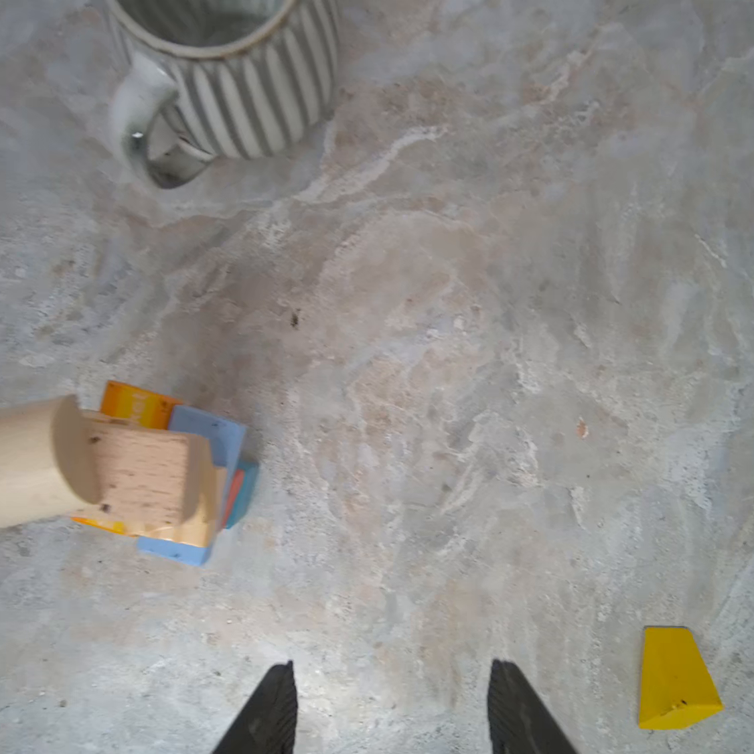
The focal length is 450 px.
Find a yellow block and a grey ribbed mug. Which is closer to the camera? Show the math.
Yellow block: at (678, 690), depth ~ 25.2 cm
Grey ribbed mug: at (232, 65), depth ~ 17.8 cm
Comparison: 17.8 < 25.2
Closer: grey ribbed mug
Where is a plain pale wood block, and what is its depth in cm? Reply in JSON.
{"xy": [18, 456], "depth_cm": 13.2}
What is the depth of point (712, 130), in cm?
27.0
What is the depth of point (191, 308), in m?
0.251
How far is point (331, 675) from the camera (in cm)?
26.1
